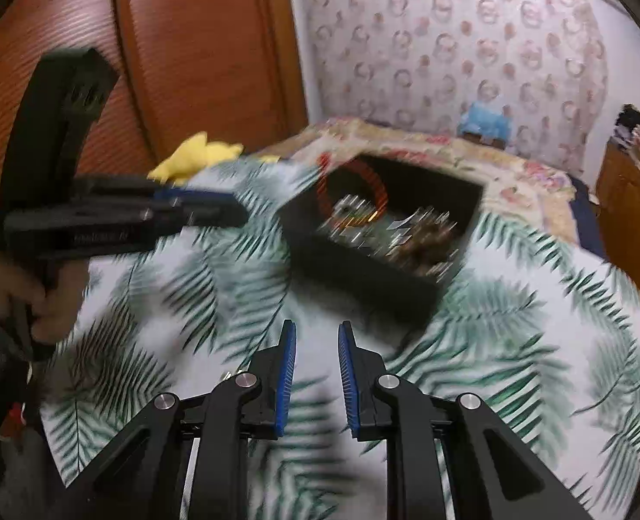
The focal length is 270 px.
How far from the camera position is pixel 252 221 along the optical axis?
0.949 feet

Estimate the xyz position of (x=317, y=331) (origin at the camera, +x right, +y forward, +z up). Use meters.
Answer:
(-0.002, 0.182, -0.050)

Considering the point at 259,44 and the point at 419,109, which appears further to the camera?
the point at 419,109

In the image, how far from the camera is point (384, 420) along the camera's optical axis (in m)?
0.066

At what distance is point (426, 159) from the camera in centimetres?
100.4

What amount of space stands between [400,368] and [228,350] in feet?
0.395

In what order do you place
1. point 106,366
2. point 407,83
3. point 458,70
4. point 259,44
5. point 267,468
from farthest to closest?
1. point 407,83
2. point 458,70
3. point 259,44
4. point 106,366
5. point 267,468

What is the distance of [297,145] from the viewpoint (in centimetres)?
110.9

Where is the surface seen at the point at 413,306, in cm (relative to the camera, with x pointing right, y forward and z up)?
(5.7, 15.5, -2.8)

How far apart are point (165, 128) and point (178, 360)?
0.944 meters

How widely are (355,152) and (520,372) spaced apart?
1118 millimetres

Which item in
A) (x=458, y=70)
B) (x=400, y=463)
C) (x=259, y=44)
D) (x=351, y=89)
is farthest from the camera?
(x=351, y=89)

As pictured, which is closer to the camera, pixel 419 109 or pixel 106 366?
pixel 106 366

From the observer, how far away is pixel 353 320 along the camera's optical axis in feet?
0.607

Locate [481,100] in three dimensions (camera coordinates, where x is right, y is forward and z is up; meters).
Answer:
(1.125, 1.357, 1.107)

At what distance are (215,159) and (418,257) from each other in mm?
680

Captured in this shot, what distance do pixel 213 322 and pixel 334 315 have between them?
0.096m

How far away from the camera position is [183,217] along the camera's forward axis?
13.2cm

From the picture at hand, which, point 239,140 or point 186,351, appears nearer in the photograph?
point 186,351

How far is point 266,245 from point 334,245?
107 mm

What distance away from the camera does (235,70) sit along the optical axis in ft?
3.003

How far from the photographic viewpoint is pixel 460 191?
0.681 feet

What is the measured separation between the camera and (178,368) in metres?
0.170
